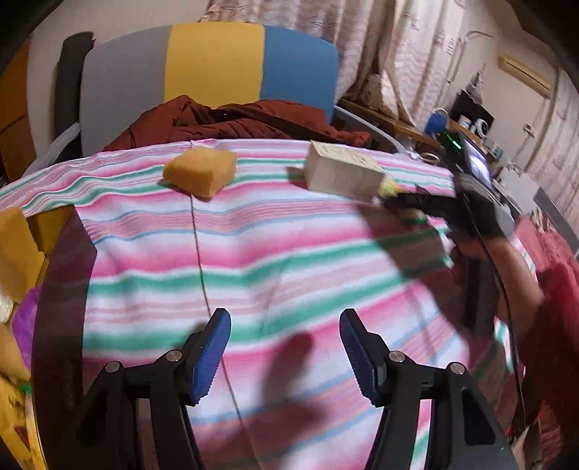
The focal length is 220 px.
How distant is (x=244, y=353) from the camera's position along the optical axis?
12.7cm

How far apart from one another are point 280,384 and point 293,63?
1.03 metres

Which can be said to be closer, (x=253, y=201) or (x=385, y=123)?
(x=253, y=201)

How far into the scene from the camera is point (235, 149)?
31.4 cm

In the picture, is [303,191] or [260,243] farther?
[303,191]

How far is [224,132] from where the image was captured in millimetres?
403

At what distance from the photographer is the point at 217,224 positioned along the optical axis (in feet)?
0.66

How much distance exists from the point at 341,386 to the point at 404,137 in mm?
1267

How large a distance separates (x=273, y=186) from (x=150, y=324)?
0.648 ft

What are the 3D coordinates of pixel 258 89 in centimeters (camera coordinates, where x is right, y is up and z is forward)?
(-10.2, 65.0, 70.5)

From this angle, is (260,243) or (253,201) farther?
(253,201)

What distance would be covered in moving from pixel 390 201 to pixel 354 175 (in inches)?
2.70

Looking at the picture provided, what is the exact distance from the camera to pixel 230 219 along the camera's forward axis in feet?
0.69

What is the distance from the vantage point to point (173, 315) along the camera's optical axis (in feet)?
0.43

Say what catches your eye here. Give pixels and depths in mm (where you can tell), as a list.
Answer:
- chair (217,62)
- rust-red jacket (235,123): 419 mm
- yellow sponge (199,172): 199 mm
- cream box (344,172): 248 mm
- striped cloth (290,253): 188 mm

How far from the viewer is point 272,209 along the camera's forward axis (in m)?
0.23

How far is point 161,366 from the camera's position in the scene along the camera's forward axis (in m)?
0.07

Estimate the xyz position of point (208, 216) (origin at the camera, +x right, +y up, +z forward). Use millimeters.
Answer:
(-73, 35, 204)
